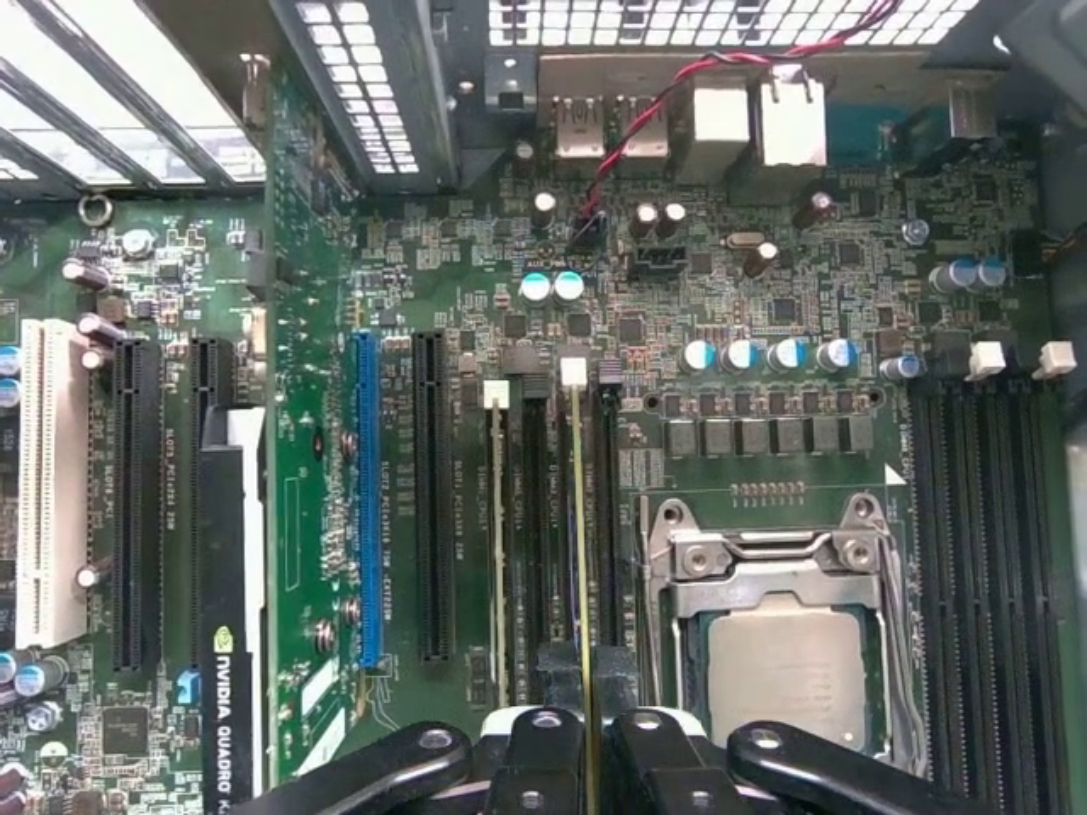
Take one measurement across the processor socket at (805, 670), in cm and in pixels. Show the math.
True size ≈ 4.4 cm
Endpoints: (709, 670), (863, 670)
Size in the image = 863 - 709 = 154 px
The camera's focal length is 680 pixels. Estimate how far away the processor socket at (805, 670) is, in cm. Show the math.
Depth = focal length * true size / size in the image = 680 * 4.4 / 154 = 19.4 cm
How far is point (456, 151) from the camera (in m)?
0.183
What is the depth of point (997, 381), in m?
0.188
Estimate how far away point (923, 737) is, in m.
0.189
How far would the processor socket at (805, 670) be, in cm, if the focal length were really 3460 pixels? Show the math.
Depth = focal length * true size / size in the image = 3460 * 4.4 / 154 = 98.9 cm
